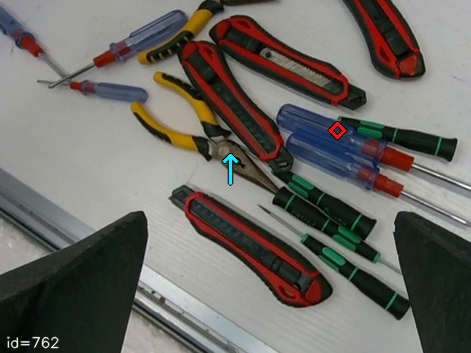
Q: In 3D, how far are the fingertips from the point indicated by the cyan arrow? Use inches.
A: ~8.7 inches
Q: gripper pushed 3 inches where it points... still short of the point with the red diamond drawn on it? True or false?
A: true
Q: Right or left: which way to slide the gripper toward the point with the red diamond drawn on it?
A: right
